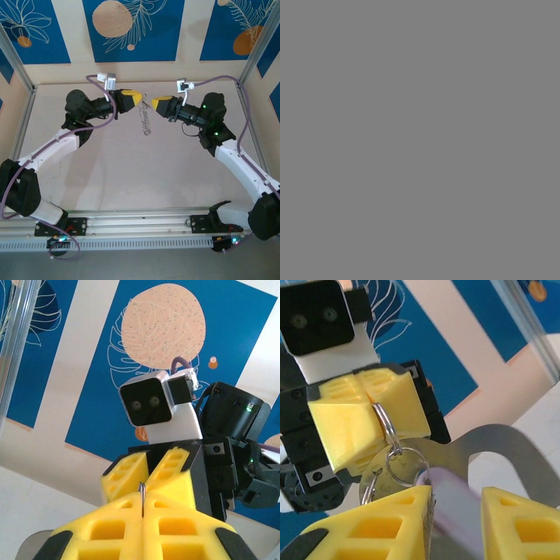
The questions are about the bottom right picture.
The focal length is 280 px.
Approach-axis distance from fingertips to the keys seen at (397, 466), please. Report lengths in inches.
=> The keys seen at (397, 466): 1.2 in.
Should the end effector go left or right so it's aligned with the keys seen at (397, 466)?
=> Easy: left.
